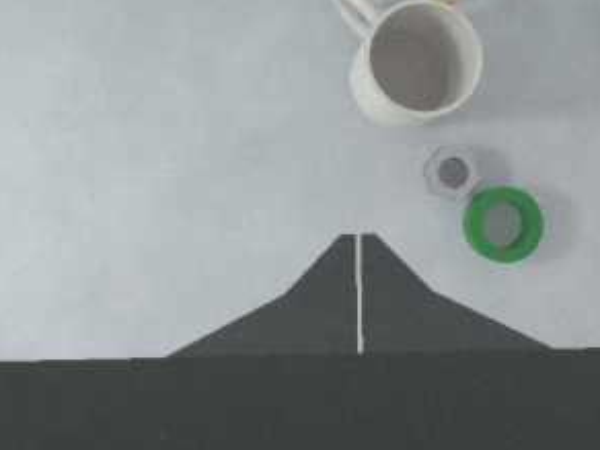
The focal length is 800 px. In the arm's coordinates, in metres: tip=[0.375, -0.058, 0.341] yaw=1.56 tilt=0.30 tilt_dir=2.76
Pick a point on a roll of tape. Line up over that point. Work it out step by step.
Roll of tape: at (527, 231)
Going straight down, the gripper lands at: (297, 221)
Offset right in the image ≈ 0.152 m
Offset up in the image ≈ -0.009 m
Image right, in the arm's axes = (cos(yaw), sin(yaw)) = (cos(1.56), sin(1.56)) = (0.011, 1.000)
Image up, in the arm's axes = (-sin(yaw), cos(yaw)) = (-1.000, 0.011)
Move = offset right × image right + offset up × image up = 0.152 × (0.011, 1.000) + (-0.009) × (-1.000, 0.011) = (0.011, 0.152) m
New position = tip + move = (0.375, -0.058) + (0.011, 0.152) = (0.386, 0.094) m
Length of the move = √(0.011² + 0.152²) = 0.152 m
Lined up before the move (within 0.02 m)? 0.152 ≥ 0.02, so no
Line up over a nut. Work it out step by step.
Nut: at (465, 165)
Going straight down, the gripper lands at: (297, 221)
Offset right in the image ≈ 0.111 m
Offset up in the image ≈ 0.035 m
Image right, in the arm's axes = (cos(yaw), sin(yaw)) = (cos(1.56), sin(1.56)) = (0.011, 1.000)
Image up, in the arm's axes = (-sin(yaw), cos(yaw)) = (-1.000, 0.011)
Move = offset right × image right + offset up × image up = 0.111 × (0.011, 1.000) + 0.035 × (-1.000, 0.011) = (-0.034, 0.111) m
New position = tip + move = (0.375, -0.058) + (-0.034, 0.111) = (0.341, 0.053) m
Length of the move = √((-0.034)² + 0.111²) = 0.116 m
Lined up before the move (within 0.02 m)? 0.116 ≥ 0.02, so no
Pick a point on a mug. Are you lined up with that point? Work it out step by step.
Mug: at (409, 56)
Going straight down, the gripper lands at: (297, 221)
Offset right in the image ≈ 0.077 m
Offset up in the image ≈ 0.110 m
Image right, in the arm's axes = (cos(yaw), sin(yaw)) = (cos(1.56), sin(1.56)) = (0.011, 1.000)
Image up, in the arm's axes = (-sin(yaw), cos(yaw)) = (-1.000, 0.011)
Move = offset right × image right + offset up × image up = 0.077 × (0.011, 1.000) + 0.110 × (-1.000, 0.011) = (-0.109, 0.078) m
New position = tip + move = (0.375, -0.058) + (-0.109, 0.078) = (0.266, 0.020) m
Length of the move = √((-0.109)² + 0.078²) = 0.134 m
Lined up (within 0.02 m)? 0.134 ≥ 0.02, so no
